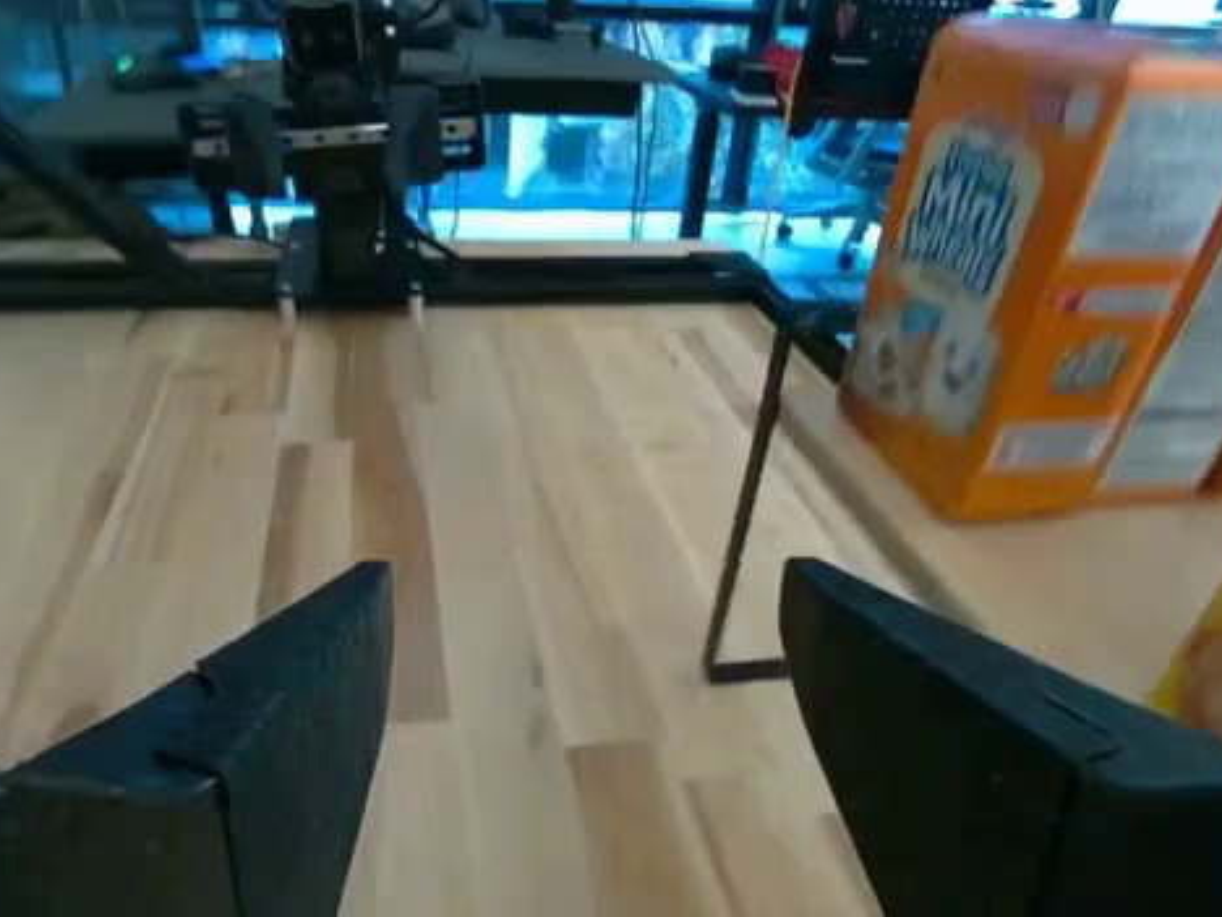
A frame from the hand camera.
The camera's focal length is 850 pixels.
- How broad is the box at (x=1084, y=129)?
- I'd say 8.1 cm.
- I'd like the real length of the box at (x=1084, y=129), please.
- That's around 12.4 cm.
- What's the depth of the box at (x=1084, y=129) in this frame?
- Around 18.9 cm.
